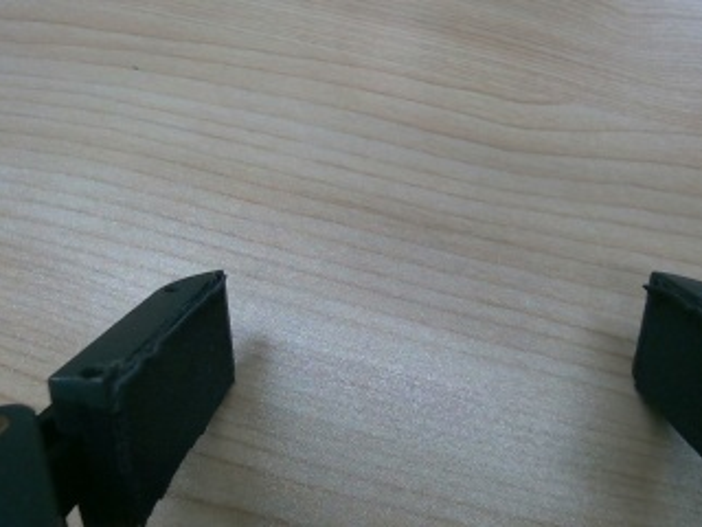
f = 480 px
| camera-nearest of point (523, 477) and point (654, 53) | Point (523, 477) |
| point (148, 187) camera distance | 5 inches |
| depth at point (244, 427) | 4 inches |
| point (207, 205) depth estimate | 5 inches |
